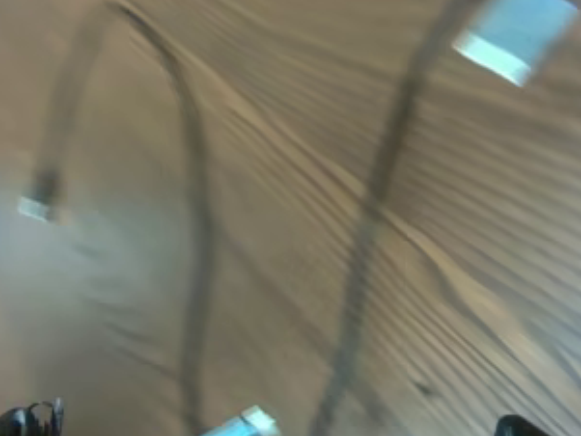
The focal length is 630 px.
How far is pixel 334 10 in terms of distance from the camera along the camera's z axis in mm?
358

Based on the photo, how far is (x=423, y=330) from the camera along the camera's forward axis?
0.29 m

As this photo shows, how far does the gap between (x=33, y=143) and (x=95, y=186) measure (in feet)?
0.38

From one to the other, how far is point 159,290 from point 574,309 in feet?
0.84

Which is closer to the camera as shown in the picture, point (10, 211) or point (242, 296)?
point (242, 296)

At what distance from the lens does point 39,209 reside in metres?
0.53

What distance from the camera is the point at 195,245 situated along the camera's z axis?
0.40 meters

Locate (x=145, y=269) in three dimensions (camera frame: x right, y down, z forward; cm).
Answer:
(-9.8, 3.5, 42.4)

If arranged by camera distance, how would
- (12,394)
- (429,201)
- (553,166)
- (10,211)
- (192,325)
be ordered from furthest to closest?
(10,211) → (12,394) → (192,325) → (429,201) → (553,166)

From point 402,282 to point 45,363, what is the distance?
12.29 inches

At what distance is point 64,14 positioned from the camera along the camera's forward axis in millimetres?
562

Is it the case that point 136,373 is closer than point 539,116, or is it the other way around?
point 539,116

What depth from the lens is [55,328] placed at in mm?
479

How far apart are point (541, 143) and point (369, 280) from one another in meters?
0.10

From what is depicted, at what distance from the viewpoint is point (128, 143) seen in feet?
1.52

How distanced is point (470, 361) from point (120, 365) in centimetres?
24.6

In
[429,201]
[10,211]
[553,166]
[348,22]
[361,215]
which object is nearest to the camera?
[553,166]

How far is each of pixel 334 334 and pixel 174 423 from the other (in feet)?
0.42

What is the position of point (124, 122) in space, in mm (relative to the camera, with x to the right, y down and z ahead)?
(-126, -72, 470)

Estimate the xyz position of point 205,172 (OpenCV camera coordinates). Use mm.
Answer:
(-55, -29, 403)

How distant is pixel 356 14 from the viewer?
349 mm

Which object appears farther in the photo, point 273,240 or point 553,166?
point 273,240

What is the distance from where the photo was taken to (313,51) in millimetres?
364
